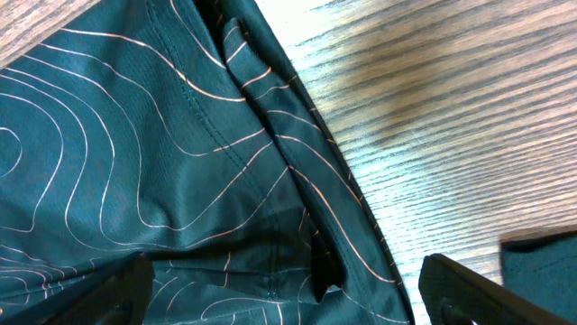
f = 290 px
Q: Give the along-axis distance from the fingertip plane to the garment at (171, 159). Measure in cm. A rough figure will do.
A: About 6 cm
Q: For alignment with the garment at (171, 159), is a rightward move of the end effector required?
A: No
